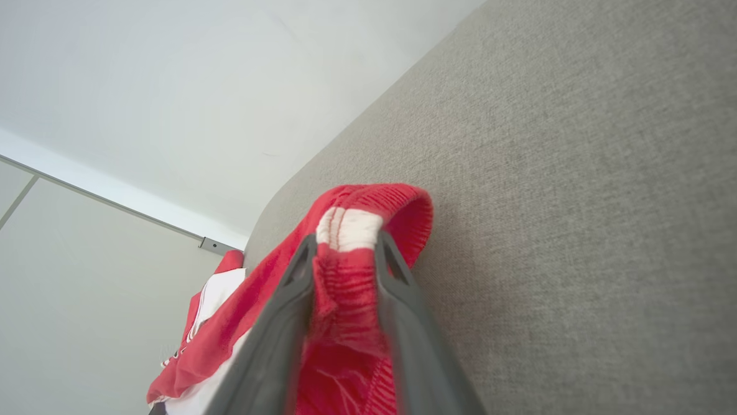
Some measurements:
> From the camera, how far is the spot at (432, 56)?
28.9 centimeters
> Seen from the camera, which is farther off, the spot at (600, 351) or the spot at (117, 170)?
The spot at (117, 170)
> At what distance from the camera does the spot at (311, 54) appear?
53.8 centimeters
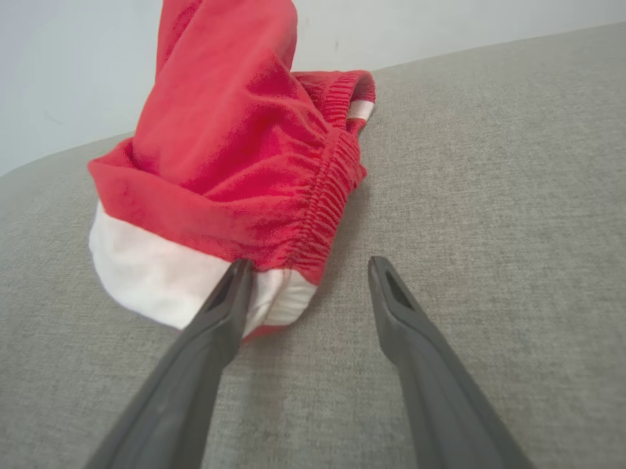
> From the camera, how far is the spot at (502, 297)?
10.2 centimeters
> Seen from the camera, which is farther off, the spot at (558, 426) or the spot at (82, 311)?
The spot at (82, 311)
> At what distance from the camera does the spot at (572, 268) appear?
10.2 centimeters
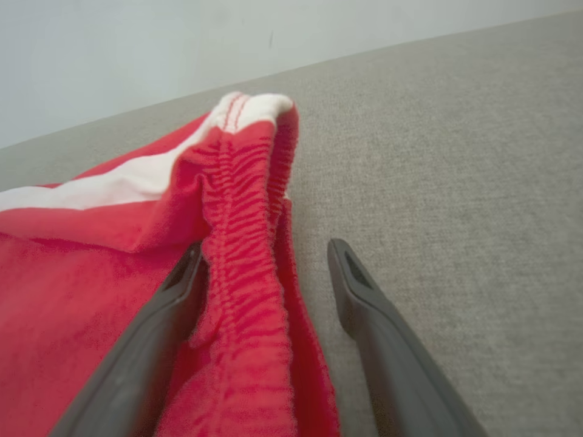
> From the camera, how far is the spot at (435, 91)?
19.7 centimeters
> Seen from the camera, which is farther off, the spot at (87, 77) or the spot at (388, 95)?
The spot at (87, 77)
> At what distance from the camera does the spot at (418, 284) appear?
10.5 centimeters
